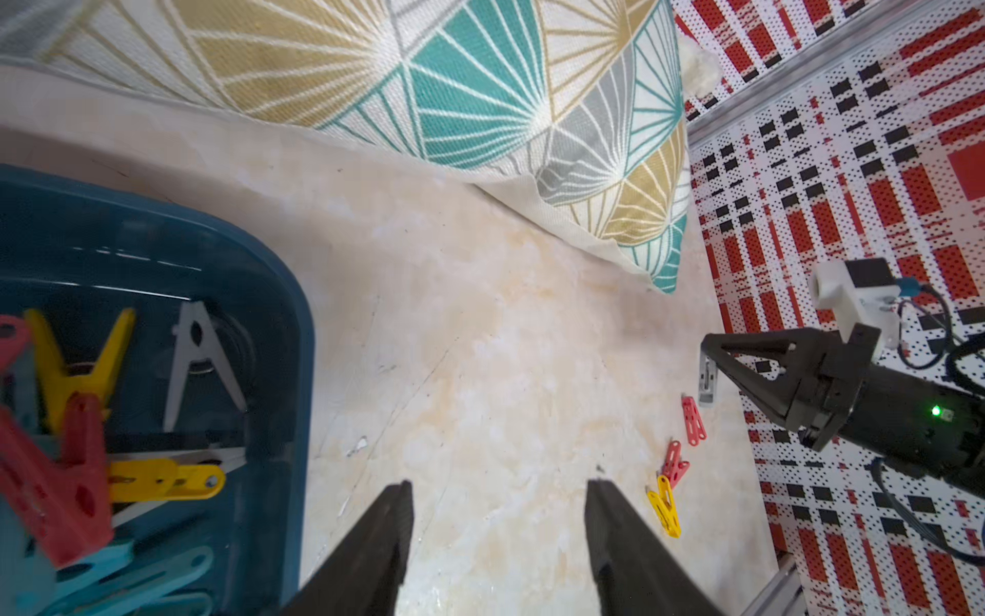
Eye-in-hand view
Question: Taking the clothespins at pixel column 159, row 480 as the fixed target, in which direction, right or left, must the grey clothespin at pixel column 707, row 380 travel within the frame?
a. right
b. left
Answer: b

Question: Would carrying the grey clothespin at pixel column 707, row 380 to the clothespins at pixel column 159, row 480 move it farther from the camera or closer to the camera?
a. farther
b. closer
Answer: b

